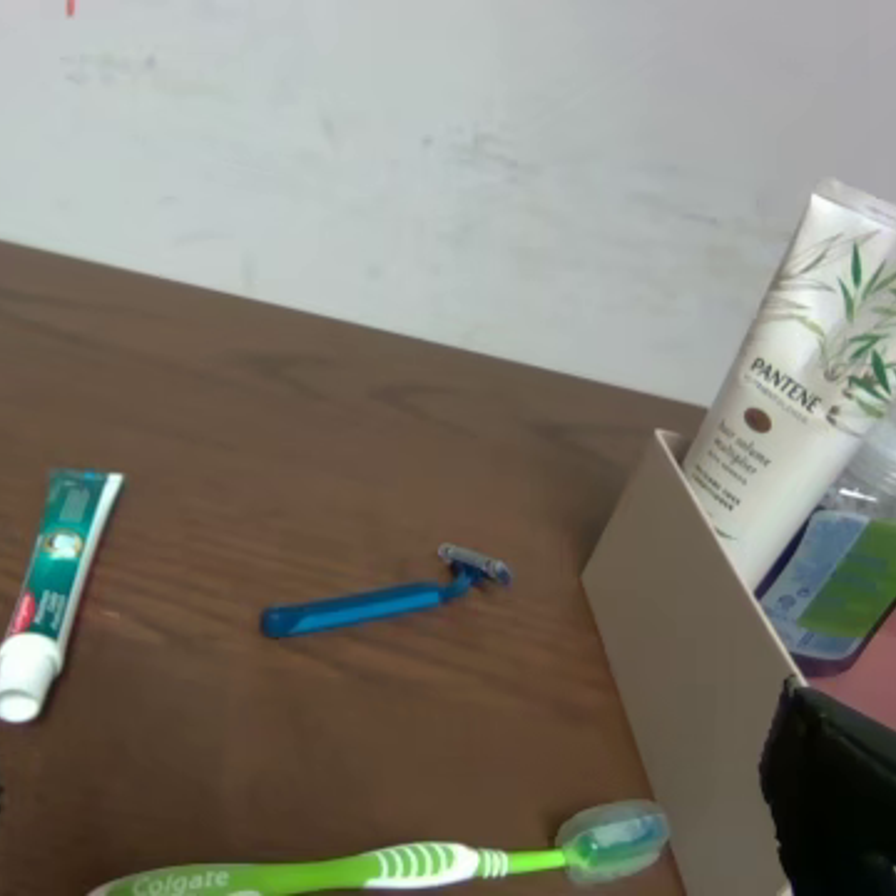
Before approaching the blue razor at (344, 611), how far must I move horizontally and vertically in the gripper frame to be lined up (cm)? Move the gripper 0.8 centimeters to the left and 13.9 centimeters down.
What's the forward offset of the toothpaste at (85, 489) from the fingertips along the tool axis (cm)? 24.0 centimeters forward.
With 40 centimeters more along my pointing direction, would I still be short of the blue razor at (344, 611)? nope
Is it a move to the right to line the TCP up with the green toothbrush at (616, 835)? yep
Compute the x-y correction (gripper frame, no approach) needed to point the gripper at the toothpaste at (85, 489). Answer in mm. Aligning the claw with the toothpaste at (85, 489) in the tool frame takes 122 millimeters to the left and 99 millimeters down.
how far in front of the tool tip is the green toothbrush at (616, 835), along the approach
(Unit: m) 0.113 meters more.
